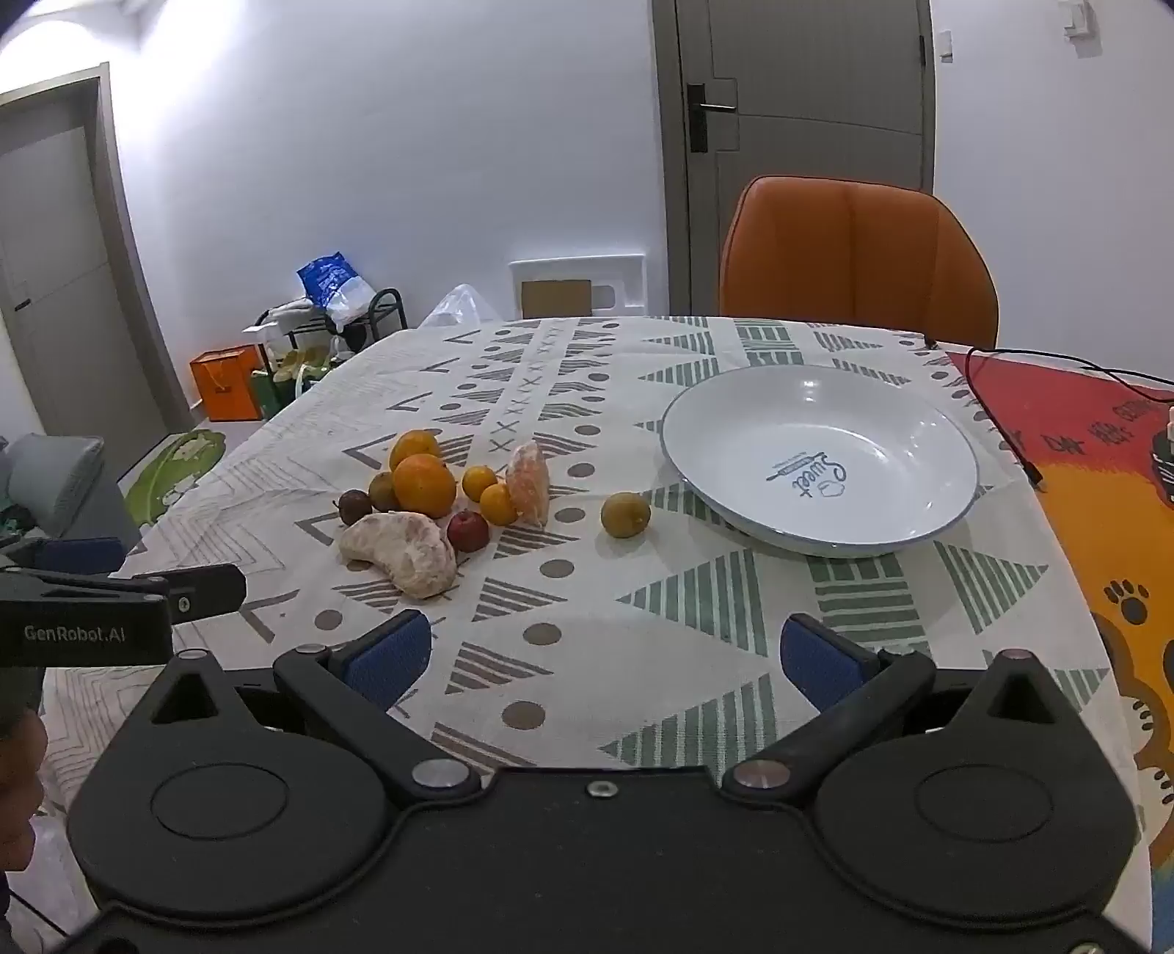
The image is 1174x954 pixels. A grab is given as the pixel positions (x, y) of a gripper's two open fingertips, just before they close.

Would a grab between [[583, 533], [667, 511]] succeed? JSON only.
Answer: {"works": false, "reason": "blocked"}

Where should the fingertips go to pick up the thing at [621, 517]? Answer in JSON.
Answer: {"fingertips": [[623, 561], [629, 488]]}

